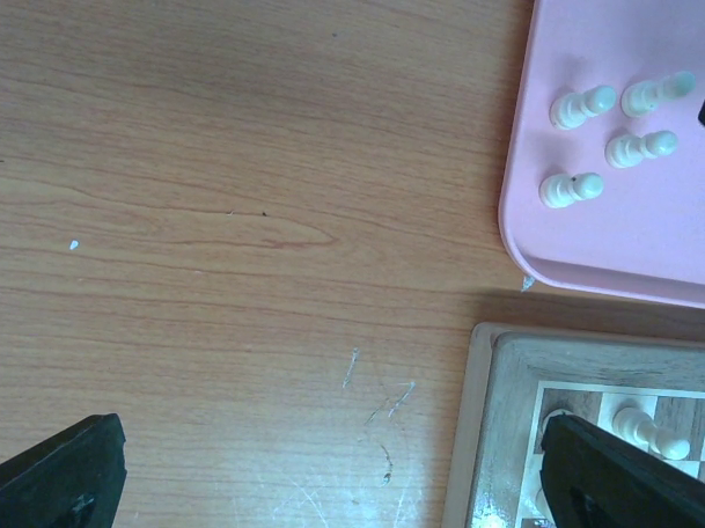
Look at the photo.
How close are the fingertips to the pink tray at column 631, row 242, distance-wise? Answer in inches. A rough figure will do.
8 inches

